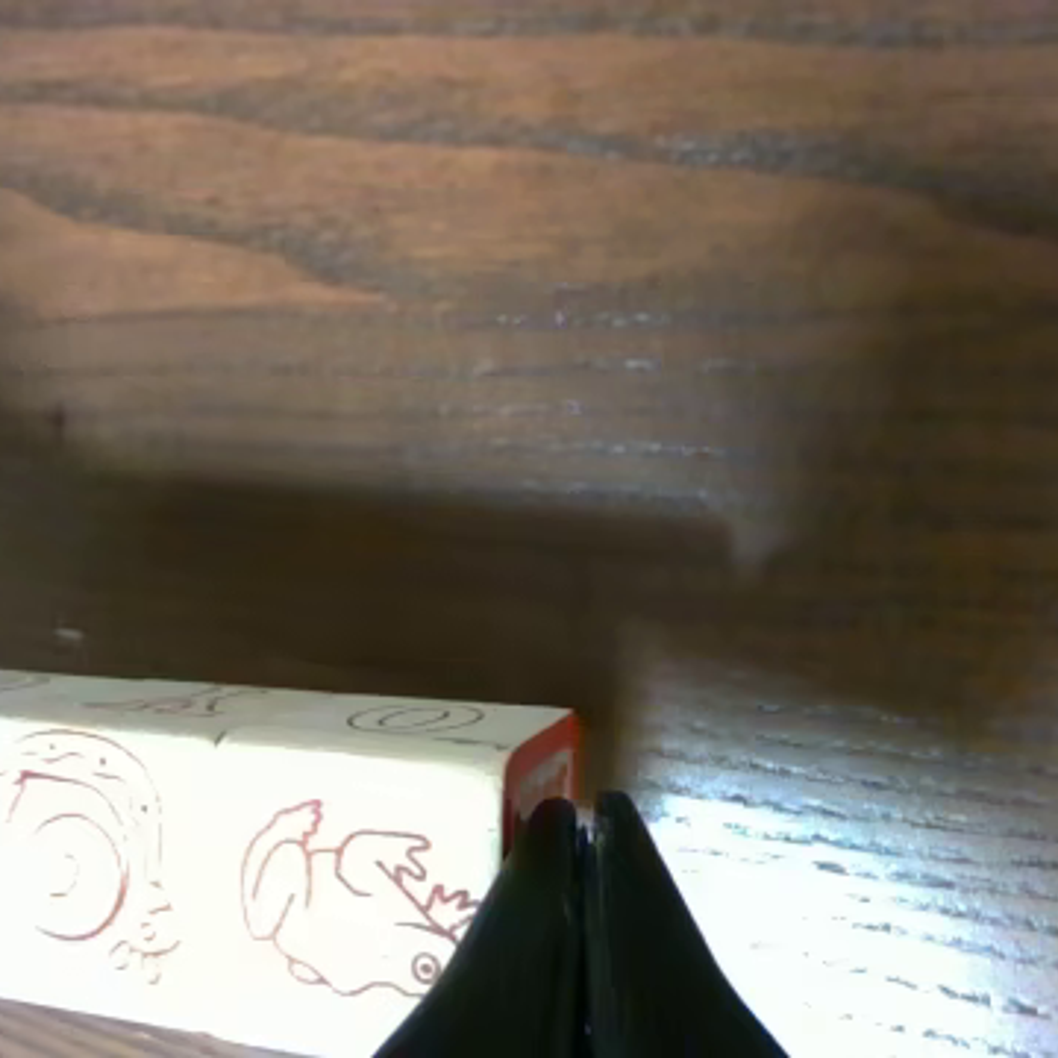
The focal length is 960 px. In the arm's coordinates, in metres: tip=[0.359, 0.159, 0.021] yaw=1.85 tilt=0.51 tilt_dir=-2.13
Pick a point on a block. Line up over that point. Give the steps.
Block: pixel (192, 856)
Spot straight below the gripper: (639, 783)
Error right in the image ≈ -0.030 m
Error up in the image ≈ 0.003 m
Image right, in the arm's axes = (cos(yaw), sin(yaw)) = (cos(1.85), sin(1.85)) = (-0.276, 0.961)
Image up, in the arm's axes = (-sin(yaw), cos(yaw)) = (-0.961, -0.276)
Move = error right · image right + error up · image up = -0.030 · (-0.276, 0.961) + 0.003 · (-0.961, -0.276) = (0.005, -0.030) m
Target = tip + move = (0.359, 0.159) + (0.005, -0.030) = (0.364, 0.129) m
Distance to move = √(0.005² + (-0.030)²) = 0.030 m
Lined up to begin with (within 0.02 m)? 0.030 ≥ 0.02, so no
